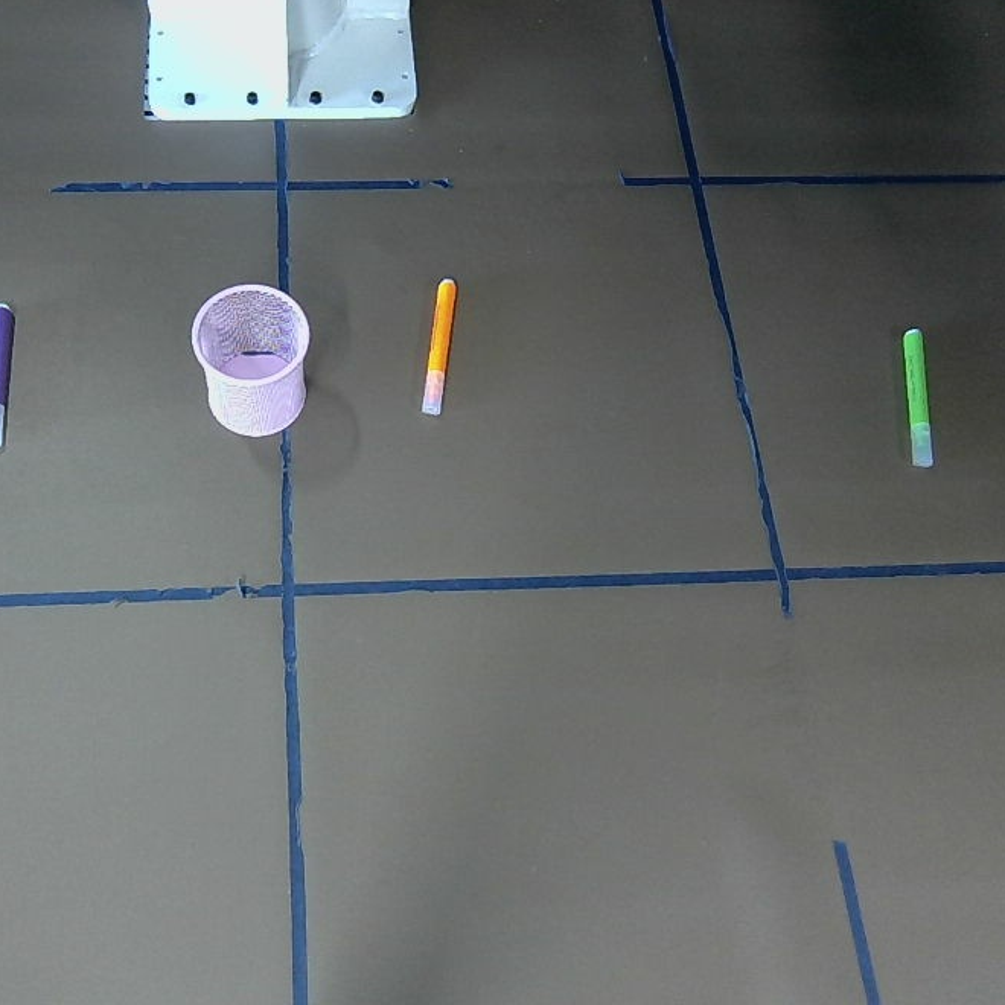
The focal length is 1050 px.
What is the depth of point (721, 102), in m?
1.065
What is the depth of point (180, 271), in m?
0.959
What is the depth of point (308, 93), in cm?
102.5
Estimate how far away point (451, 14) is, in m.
1.096
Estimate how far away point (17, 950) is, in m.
0.724
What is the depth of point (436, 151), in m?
1.022
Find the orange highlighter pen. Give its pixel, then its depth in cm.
(445, 299), 94.8 cm
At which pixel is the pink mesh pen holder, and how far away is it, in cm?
(250, 340), 91.1 cm
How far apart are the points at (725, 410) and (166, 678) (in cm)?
52.9
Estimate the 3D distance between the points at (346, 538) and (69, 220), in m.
0.401
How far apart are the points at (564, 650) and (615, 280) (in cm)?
35.9
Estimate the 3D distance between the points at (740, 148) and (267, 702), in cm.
71.2
